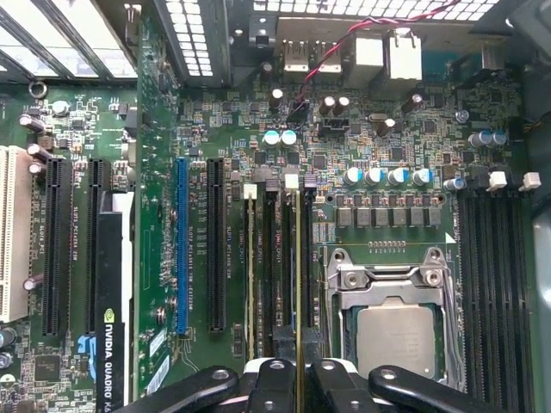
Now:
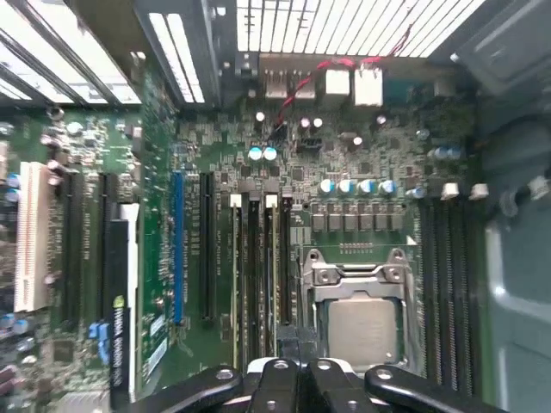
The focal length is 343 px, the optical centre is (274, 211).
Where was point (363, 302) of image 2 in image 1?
[397, 309]
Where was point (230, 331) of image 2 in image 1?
[243, 344]
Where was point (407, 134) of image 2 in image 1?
[444, 116]
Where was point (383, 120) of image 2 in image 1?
[418, 98]
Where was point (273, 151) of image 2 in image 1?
[292, 135]
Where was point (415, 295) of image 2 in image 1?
[455, 301]
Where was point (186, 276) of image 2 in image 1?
[191, 280]
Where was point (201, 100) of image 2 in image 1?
[209, 72]
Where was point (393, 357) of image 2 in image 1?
[432, 372]
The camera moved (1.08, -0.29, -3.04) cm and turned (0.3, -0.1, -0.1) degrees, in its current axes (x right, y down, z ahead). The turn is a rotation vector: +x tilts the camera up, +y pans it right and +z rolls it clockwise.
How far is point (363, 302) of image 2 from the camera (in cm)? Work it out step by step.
Same point in image 1: (397, 309)
Lens distortion: small
Corrected for the turn = (397, 309) rotated by (-0.3, 0.1, 0.1) degrees = (398, 311)
Disparity in x = 398 - 363 = 35 px
Pixels from centre = 398 - 274 = 124 px
Depth = (focal length · move right - pixels from centre · move ahead) / disparity = (343 · 1.08 - 124 · (-3.04)) / 35 = (370.44 - (-376.96)) / 35 = 747.4 / 35 = 21.4 cm
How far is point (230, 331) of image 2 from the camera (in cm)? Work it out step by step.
Same point in image 1: (243, 344)
Lens distortion: small
Corrected for the turn = (243, 344) rotated by (-0.3, 0.1, 0.1) degrees = (243, 346)
Disparity in y = 346 - 331 = 15 px
Pixels from centre = 346 - 211 = 135 px
Depth = (focal length · move down - pixels from centre · move ahead) / disparity = (343 · (-0.29) - 135 · (-3.04)) / 15 = (-99.47 - (-410.4)) / 15 = 310.93 / 15 = 20.7 cm
